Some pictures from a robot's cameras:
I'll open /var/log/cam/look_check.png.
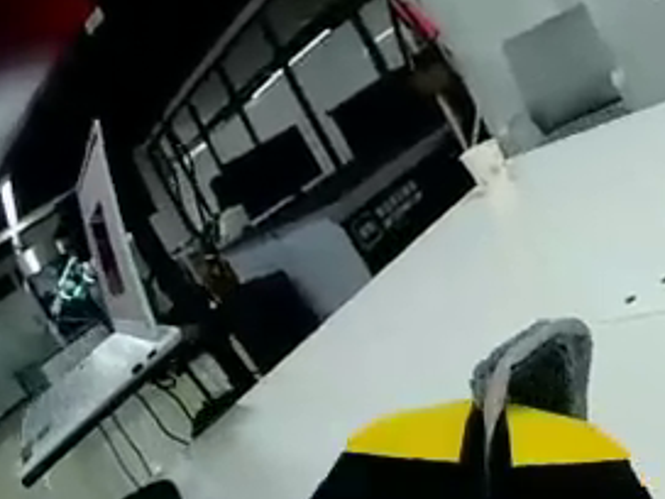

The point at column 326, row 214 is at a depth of 2.3 metres.
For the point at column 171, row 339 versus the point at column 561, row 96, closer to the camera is the point at column 171, row 339.
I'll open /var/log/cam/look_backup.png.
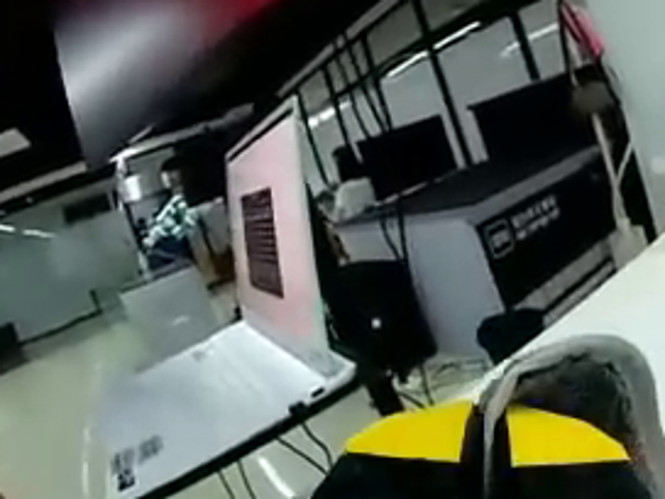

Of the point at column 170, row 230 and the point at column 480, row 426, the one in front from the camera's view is the point at column 480, row 426.
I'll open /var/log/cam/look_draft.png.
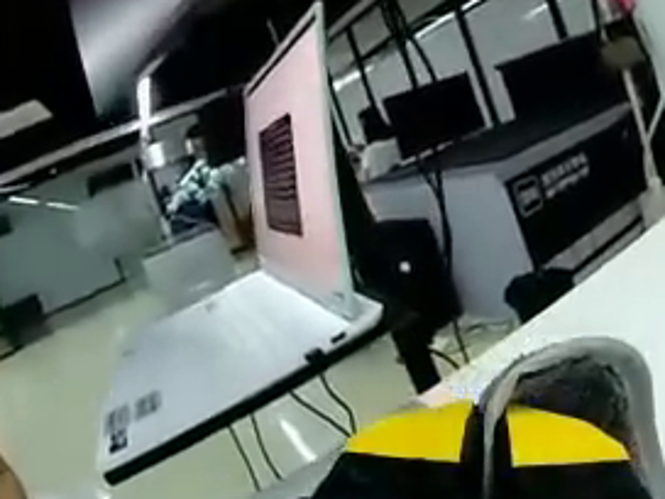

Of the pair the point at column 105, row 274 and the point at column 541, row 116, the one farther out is the point at column 105, row 274.
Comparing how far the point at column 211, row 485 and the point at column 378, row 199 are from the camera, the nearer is the point at column 211, row 485.
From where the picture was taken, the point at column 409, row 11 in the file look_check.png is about 2.4 metres away.
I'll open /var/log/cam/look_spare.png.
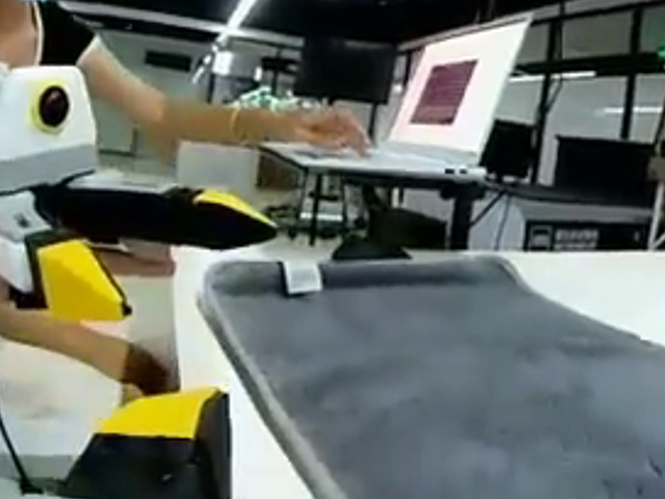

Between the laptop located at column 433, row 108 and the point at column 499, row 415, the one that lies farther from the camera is the laptop located at column 433, row 108.
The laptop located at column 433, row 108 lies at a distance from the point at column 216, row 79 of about 5.2 metres.
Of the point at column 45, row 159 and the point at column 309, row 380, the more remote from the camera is the point at column 309, row 380.
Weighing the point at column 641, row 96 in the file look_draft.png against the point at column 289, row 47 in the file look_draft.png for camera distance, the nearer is the point at column 289, row 47 in the file look_draft.png.
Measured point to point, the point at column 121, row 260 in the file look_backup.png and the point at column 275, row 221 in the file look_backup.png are 5.3 metres apart.
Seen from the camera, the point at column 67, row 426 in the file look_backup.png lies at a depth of 3.4 metres.
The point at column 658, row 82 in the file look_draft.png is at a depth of 2.0 metres.
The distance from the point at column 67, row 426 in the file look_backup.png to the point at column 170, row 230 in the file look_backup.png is 1.9 metres.
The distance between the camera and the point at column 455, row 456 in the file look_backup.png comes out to 0.1 metres.
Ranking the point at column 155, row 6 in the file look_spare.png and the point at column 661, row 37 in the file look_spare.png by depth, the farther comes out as the point at column 155, row 6 in the file look_spare.png.
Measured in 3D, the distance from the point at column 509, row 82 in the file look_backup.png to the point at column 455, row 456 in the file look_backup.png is 4.0 metres.
